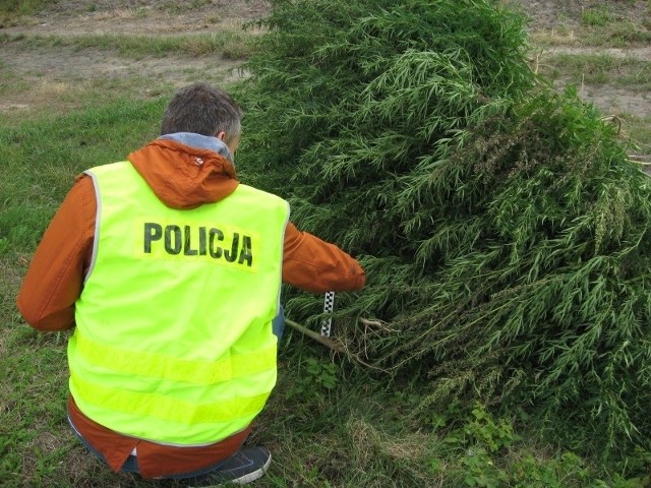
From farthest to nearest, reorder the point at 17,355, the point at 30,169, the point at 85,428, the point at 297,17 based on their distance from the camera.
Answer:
the point at 30,169, the point at 297,17, the point at 17,355, the point at 85,428

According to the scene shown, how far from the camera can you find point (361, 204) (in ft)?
12.2

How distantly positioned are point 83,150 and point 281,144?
10.9 ft

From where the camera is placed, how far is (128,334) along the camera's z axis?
2277 mm

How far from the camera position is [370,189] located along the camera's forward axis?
3639 millimetres

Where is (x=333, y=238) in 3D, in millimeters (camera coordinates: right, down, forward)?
(41, -30, 3773)

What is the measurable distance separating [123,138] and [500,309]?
5.17 metres

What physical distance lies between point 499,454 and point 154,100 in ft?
24.5

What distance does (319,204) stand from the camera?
3936 millimetres

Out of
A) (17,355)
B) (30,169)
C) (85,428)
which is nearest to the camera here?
(85,428)

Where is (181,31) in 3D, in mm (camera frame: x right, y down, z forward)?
(-3014, -4463, 14648)

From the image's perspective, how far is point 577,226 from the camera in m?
3.13

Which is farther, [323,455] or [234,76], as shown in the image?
[234,76]

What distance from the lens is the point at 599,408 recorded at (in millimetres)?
2898

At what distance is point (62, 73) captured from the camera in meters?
12.1

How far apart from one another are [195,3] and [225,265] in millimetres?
15825

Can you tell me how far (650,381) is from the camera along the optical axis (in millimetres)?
2930

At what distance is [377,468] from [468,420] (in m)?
0.49

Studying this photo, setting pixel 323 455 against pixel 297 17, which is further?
pixel 297 17

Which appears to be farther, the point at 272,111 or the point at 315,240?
the point at 272,111

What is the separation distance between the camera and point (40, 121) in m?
8.03

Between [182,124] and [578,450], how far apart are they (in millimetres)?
2113

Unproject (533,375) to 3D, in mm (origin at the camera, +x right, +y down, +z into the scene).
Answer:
(937, 593, 3150)
